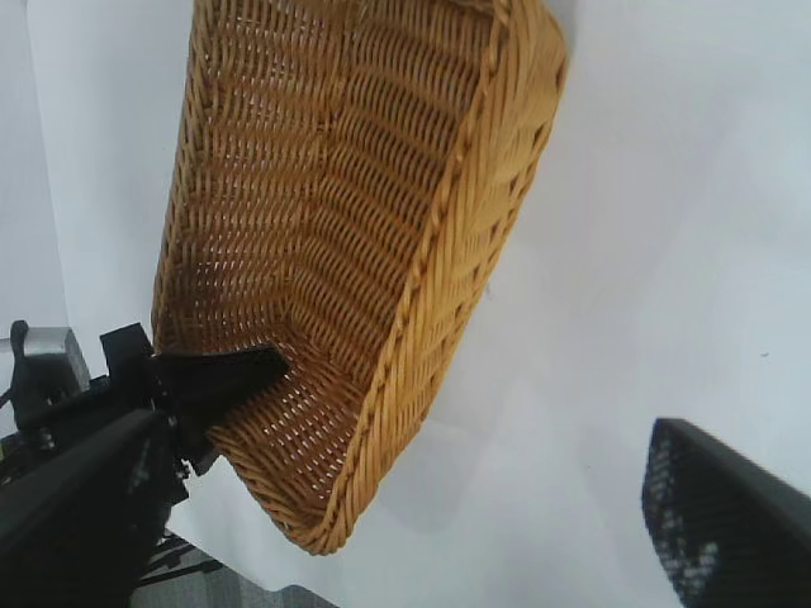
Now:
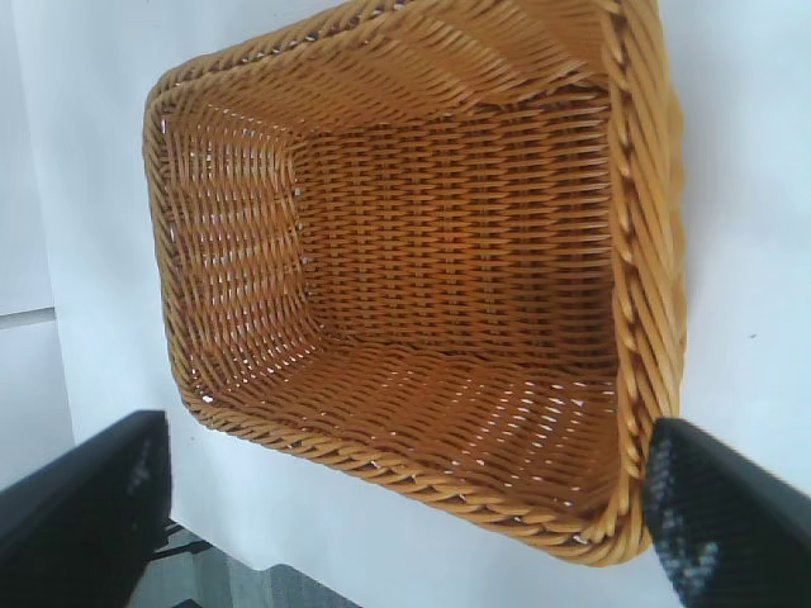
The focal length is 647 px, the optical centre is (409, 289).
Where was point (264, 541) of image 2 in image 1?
[275, 559]
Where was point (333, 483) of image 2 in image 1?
hidden
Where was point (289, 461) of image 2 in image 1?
hidden
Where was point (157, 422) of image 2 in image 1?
on the gripper
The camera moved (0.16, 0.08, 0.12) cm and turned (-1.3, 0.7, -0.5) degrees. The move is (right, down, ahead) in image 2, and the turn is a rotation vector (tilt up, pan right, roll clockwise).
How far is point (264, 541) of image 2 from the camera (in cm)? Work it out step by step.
Match in image 1: (275, 559)
Lens distortion: small
Without the rotation = (275, 559) rotated by (1.3, -0.7, 0.5) degrees = (266, 541)
Parallax in x = 266 - 264 = 2 px, too small to triangulate
Estimated depth: about 47.9 cm
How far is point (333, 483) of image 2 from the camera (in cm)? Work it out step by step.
Match in image 1: hidden, so can't triangulate
Estimated depth: about 42.1 cm
